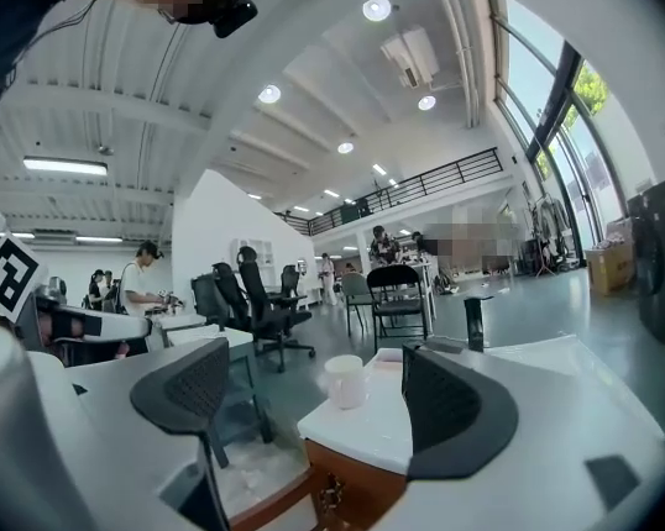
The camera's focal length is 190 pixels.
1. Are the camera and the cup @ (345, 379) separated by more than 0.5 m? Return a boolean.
False
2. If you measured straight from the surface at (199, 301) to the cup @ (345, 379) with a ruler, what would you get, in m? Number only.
2.528
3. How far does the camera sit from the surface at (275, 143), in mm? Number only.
5356
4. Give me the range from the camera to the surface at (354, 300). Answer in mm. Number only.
2271
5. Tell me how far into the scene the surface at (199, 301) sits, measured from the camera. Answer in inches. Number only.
83.5
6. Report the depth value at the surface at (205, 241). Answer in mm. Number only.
2727
